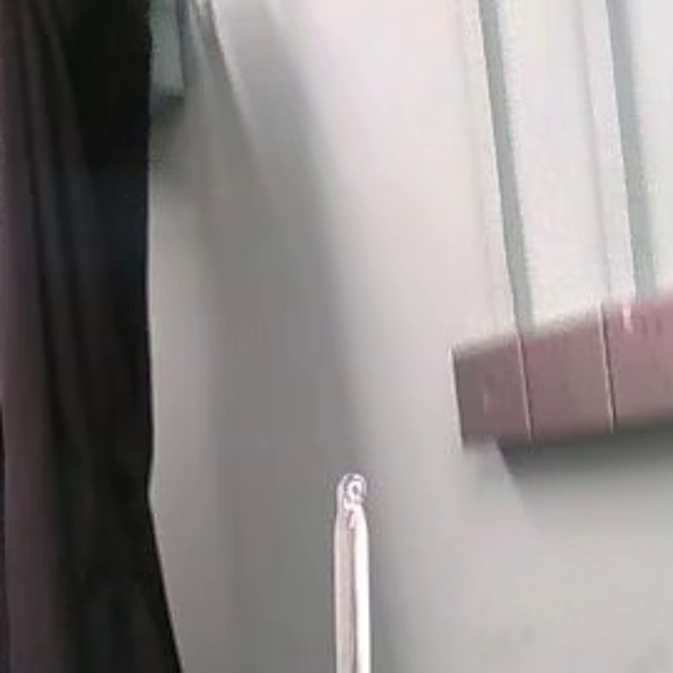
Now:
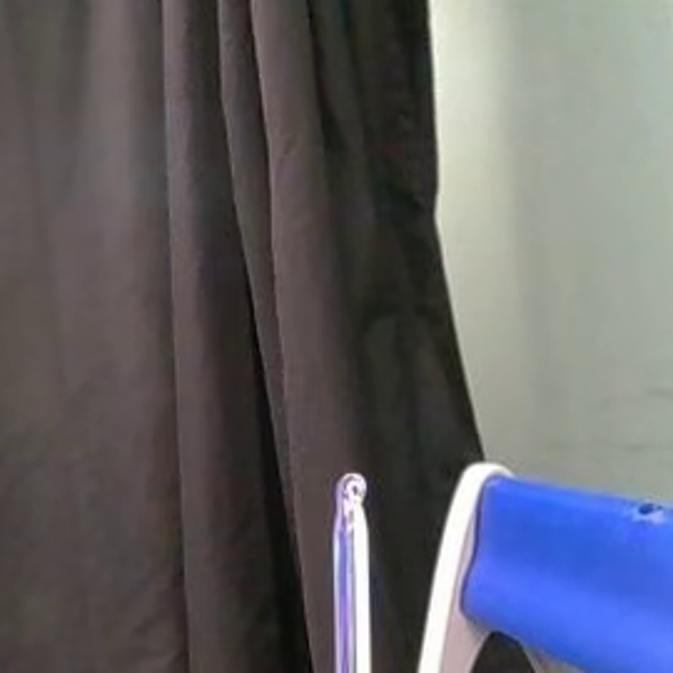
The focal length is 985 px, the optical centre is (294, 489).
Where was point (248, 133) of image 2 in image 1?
out of view
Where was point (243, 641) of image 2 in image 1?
out of view
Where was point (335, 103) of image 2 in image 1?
[65, 400]
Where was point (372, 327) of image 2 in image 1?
[92, 593]
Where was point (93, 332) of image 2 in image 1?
out of view
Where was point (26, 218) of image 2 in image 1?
out of view
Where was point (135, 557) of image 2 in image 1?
out of view
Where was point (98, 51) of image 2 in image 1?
out of view
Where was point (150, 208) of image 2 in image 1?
out of view
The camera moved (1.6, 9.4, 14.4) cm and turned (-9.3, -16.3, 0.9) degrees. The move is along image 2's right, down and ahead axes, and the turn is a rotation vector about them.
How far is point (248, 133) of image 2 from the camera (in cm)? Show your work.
Same point in image 1: out of view, so can't triangulate
Depth ≈ 95.2 cm
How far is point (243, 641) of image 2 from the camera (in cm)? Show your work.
Same point in image 1: out of view, so can't triangulate
Depth ≈ 103.3 cm
